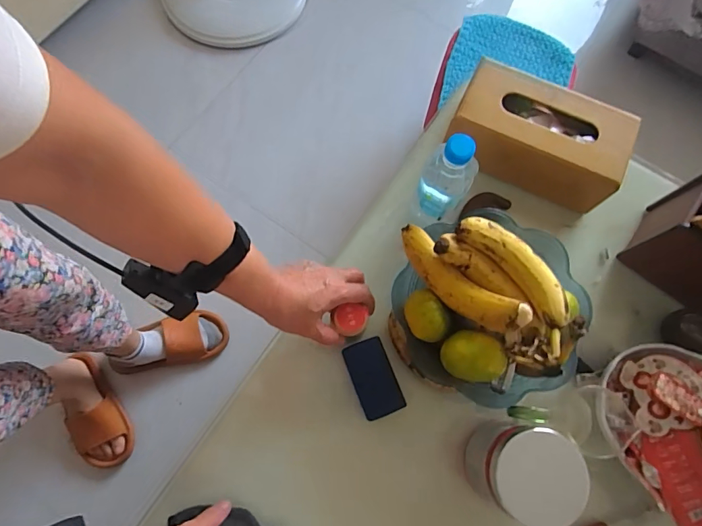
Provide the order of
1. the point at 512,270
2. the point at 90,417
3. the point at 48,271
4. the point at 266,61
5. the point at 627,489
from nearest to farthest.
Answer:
1. the point at 512,270
2. the point at 627,489
3. the point at 48,271
4. the point at 90,417
5. the point at 266,61

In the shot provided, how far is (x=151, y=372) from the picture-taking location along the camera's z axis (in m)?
1.01

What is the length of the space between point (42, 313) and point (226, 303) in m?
0.45

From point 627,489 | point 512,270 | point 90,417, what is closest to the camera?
point 512,270

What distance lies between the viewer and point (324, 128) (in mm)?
1286

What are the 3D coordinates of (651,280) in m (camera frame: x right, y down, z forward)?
(0.400, 0.024, 0.580)

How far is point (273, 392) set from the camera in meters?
0.93

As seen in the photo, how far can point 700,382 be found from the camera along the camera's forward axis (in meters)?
0.48

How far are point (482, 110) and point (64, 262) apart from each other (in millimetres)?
619

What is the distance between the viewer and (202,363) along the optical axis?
101.5 cm

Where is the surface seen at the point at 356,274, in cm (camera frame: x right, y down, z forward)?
(0.6, 1.3, 51.0)

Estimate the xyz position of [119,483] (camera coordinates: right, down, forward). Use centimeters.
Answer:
(-50.3, 48.0, 94.4)

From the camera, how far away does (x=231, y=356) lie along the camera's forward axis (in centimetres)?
102.5

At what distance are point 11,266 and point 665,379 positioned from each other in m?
0.78

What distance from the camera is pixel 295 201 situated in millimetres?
1232

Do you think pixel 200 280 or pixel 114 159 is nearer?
pixel 114 159

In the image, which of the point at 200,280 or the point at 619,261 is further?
the point at 619,261

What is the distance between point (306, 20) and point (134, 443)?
4.004 ft

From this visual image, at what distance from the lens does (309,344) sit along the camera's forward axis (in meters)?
0.97

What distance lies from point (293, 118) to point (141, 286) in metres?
1.00

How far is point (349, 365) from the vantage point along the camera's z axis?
543 millimetres

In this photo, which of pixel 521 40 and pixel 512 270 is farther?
pixel 521 40

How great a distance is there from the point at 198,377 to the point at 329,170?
0.66 metres
